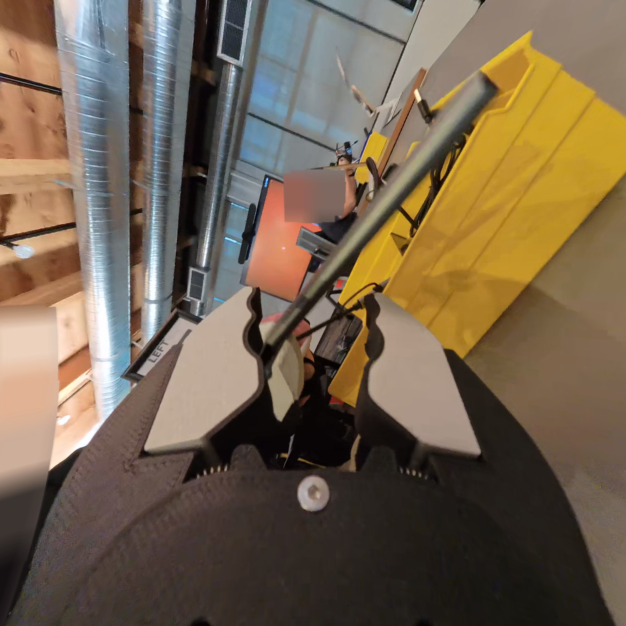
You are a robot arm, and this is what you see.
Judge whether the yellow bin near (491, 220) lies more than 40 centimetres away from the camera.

No.

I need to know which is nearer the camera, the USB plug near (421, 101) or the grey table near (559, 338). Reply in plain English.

the grey table

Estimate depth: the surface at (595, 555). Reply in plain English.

Estimated at 11.5 centimetres.

